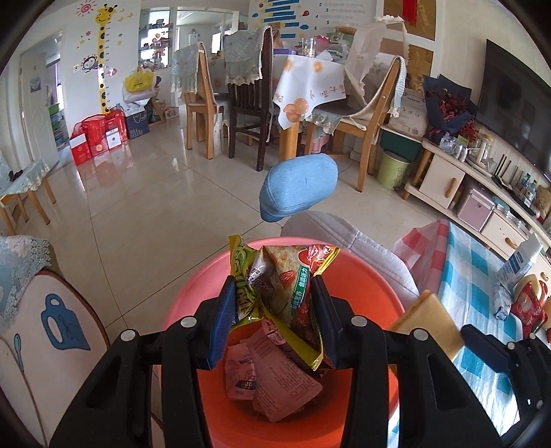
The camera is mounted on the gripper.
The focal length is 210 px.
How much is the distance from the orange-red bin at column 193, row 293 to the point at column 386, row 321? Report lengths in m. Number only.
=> 0.185
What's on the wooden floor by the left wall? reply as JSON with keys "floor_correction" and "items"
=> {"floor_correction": "the floor is tiled, not wooden", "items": "red boxes or bags"}
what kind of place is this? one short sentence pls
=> It's a home living and dining area with a shiny tiled floor.
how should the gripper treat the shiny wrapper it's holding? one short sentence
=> Grip it lightly but securely, since the thin crinkly packaging can crush or slip.
